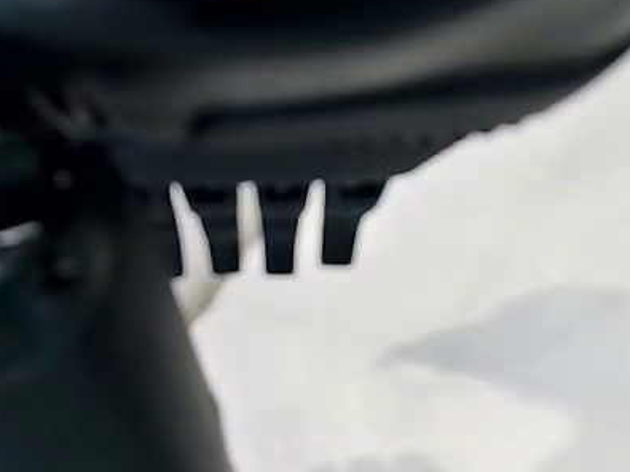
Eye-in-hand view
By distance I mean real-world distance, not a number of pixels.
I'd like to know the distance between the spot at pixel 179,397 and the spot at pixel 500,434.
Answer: 19.1 centimeters.
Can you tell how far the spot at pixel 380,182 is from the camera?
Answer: 11.2 centimeters.
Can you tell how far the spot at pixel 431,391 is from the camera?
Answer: 25.8 centimeters.
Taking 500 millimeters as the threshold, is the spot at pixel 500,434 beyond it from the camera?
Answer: No.
